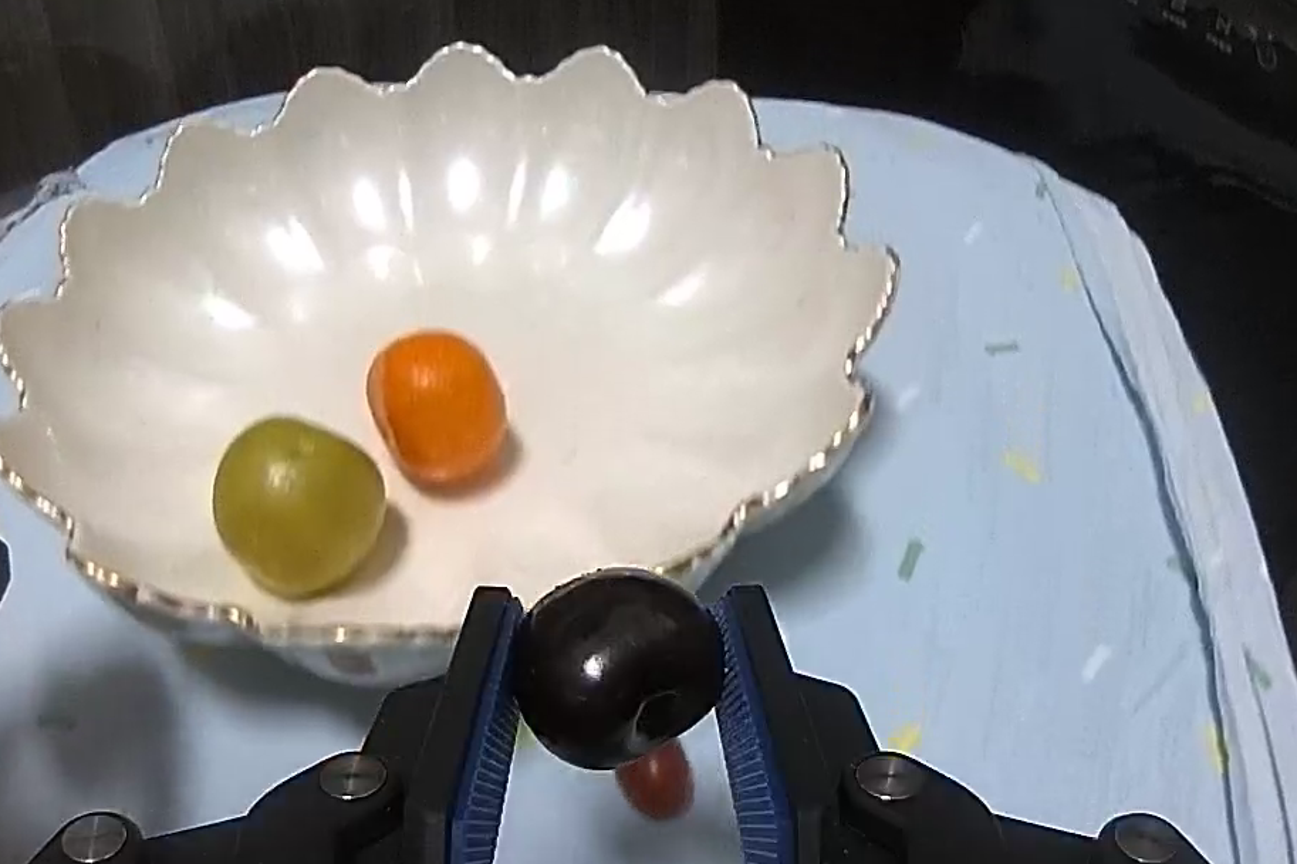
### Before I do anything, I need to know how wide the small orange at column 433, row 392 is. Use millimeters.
About 37 millimeters.

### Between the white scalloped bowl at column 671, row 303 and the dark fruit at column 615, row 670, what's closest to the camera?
The dark fruit.

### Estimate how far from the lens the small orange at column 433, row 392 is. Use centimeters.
About 24.4 centimeters.

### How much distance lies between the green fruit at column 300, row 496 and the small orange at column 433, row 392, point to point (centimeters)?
About 5.0 centimeters.

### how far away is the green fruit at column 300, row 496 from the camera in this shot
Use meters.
About 0.213 meters.

